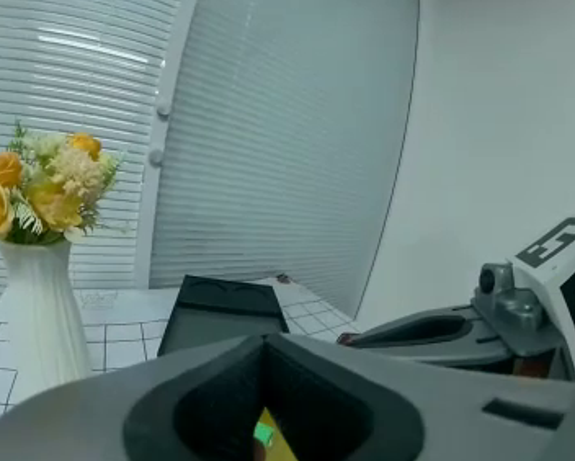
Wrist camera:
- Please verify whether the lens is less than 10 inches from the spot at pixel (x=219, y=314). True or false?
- False.
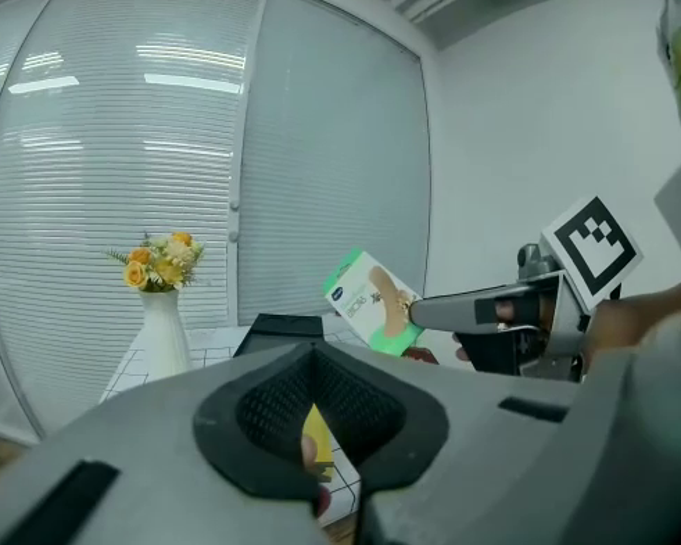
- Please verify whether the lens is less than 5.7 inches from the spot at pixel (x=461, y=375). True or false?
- True.
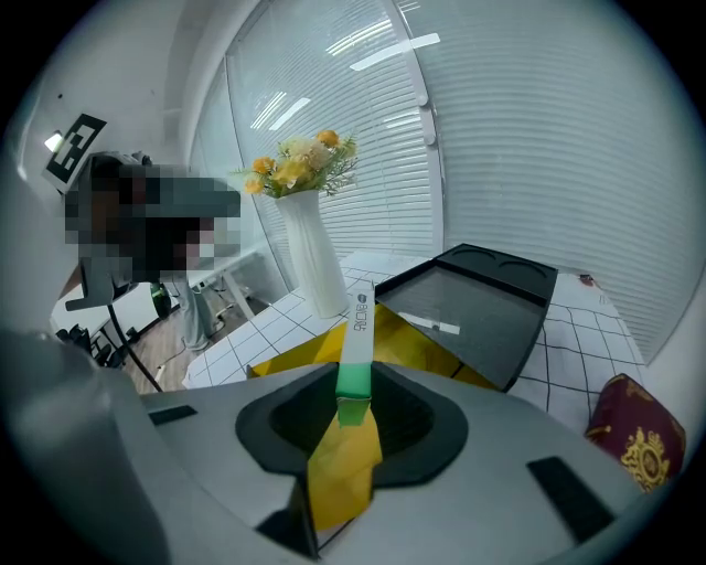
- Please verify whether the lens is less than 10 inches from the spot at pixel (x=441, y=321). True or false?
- True.
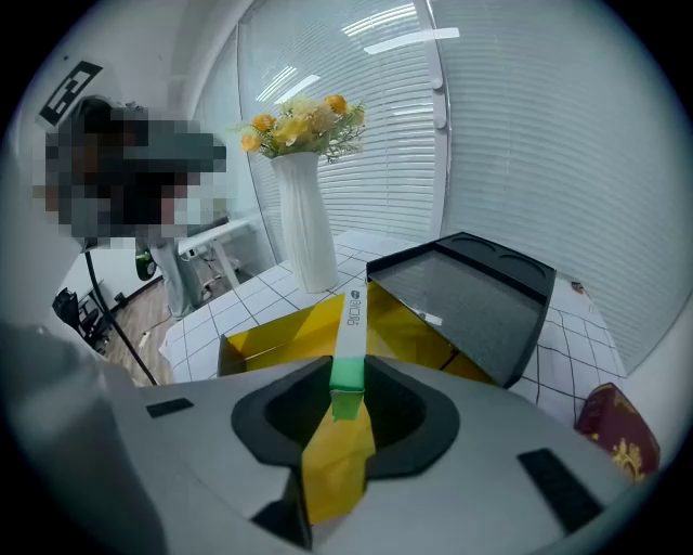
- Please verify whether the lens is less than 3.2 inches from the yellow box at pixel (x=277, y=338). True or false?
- False.
